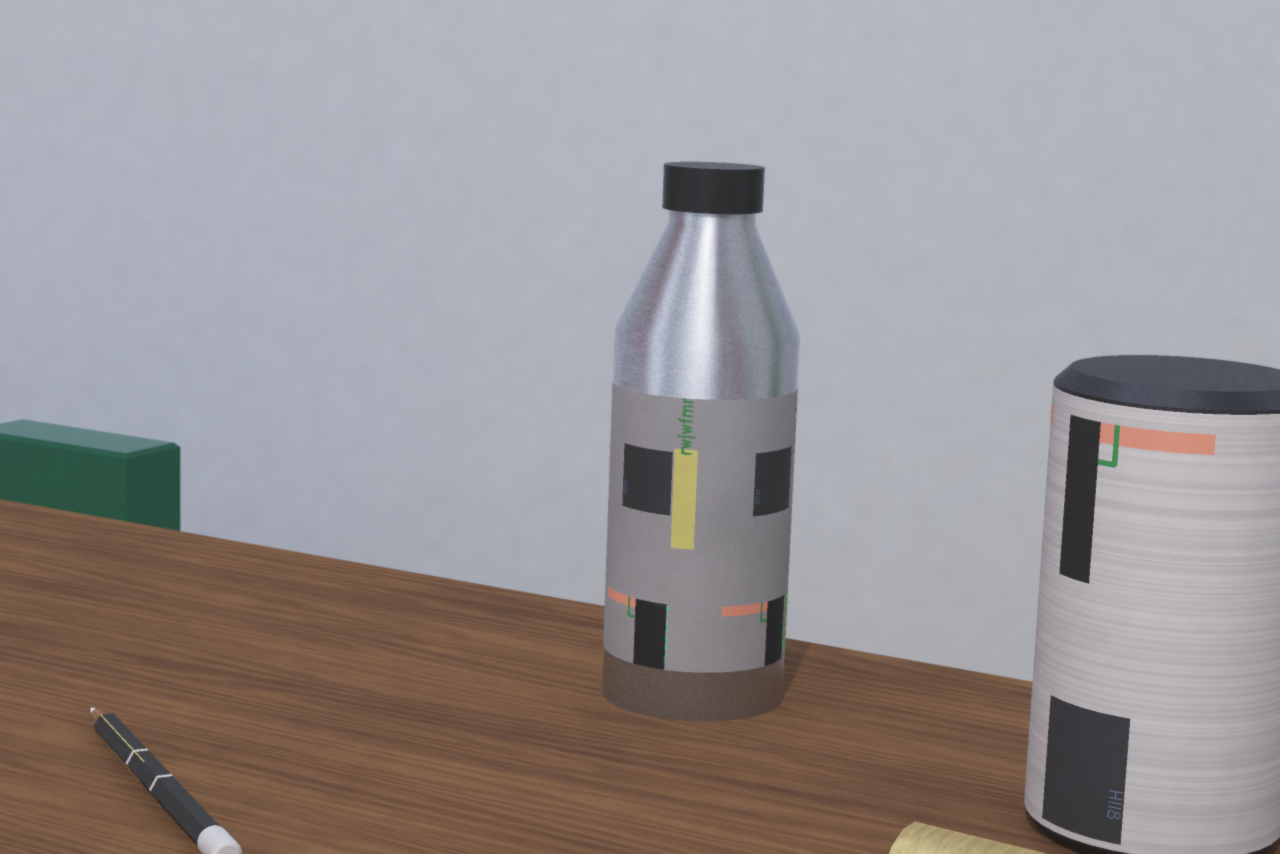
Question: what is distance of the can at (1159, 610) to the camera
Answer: 1.9 ft or so.

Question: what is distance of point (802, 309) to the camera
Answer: 10.4 ft or so.

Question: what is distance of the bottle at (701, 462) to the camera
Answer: 2.2 ft or so.

